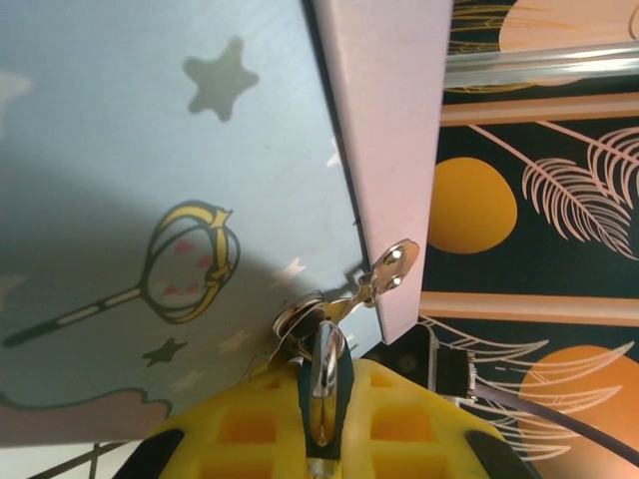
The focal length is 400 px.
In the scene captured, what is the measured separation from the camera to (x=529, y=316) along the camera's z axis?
64.2cm

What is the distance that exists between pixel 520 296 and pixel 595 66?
41.9 centimetres

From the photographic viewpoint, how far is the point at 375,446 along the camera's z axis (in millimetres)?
59

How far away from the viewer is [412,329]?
20.5 centimetres

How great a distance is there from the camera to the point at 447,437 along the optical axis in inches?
2.42

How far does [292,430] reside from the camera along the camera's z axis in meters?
0.064

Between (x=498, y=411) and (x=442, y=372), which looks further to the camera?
(x=498, y=411)

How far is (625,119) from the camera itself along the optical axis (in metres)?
0.663

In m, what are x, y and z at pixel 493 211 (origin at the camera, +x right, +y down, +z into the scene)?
(0.307, -0.053, 0.686)

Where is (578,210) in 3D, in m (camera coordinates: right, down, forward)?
(0.437, -0.053, 0.655)

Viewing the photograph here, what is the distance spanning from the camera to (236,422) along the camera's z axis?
7.1 centimetres

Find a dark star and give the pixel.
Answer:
(221, 79)

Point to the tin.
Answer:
(151, 180)

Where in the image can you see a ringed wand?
(185, 263)

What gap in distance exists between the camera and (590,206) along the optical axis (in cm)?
65.2

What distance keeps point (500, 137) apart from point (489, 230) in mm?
173

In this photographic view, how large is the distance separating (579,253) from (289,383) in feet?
2.332

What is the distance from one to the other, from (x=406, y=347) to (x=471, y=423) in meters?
0.141

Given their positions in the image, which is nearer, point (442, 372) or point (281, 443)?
point (281, 443)

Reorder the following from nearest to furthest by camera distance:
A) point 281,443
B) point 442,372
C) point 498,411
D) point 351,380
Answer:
1. point 281,443
2. point 351,380
3. point 442,372
4. point 498,411
